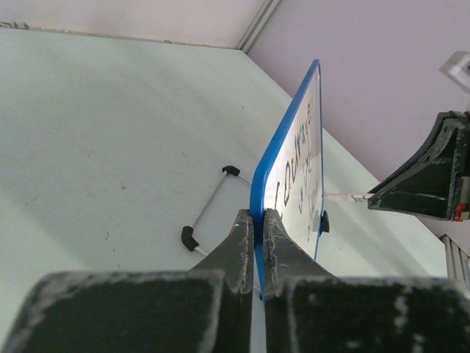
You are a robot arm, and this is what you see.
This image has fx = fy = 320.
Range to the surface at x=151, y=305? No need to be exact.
33 mm
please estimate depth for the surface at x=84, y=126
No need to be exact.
354 mm
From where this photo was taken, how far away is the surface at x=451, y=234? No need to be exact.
742 mm
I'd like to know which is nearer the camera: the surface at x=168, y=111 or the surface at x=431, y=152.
the surface at x=431, y=152
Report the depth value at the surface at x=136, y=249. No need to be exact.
285 mm
